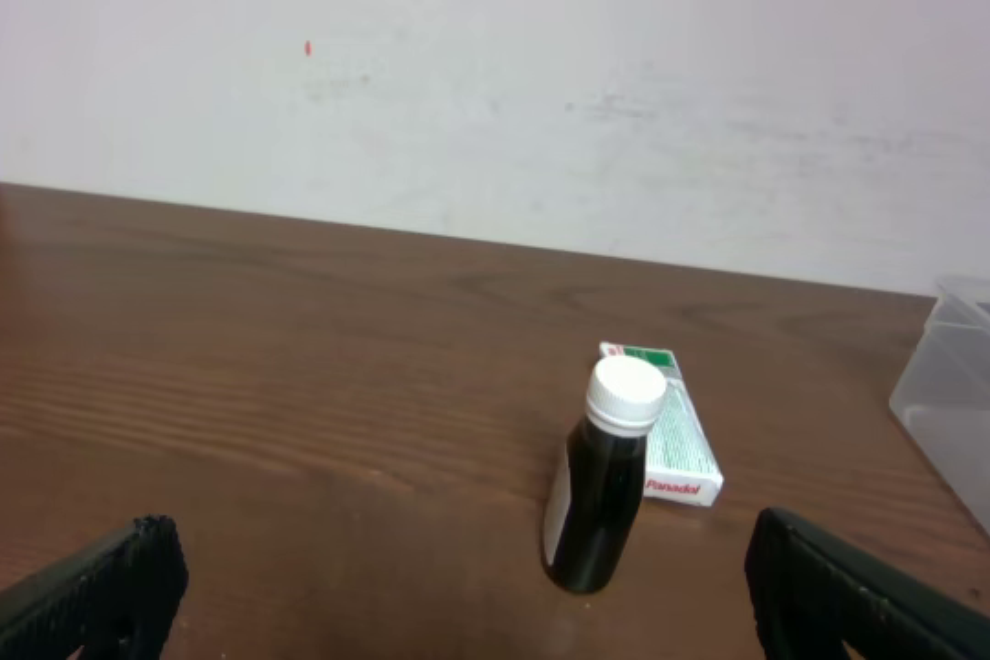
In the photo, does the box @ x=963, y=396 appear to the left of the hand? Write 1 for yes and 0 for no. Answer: 0
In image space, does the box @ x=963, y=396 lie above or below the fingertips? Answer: above
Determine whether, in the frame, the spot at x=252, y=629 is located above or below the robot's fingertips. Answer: below
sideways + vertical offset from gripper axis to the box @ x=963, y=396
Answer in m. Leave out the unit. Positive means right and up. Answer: 0.318, -0.126
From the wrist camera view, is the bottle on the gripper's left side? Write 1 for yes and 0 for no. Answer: 0
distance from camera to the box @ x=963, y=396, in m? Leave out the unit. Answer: 0.366
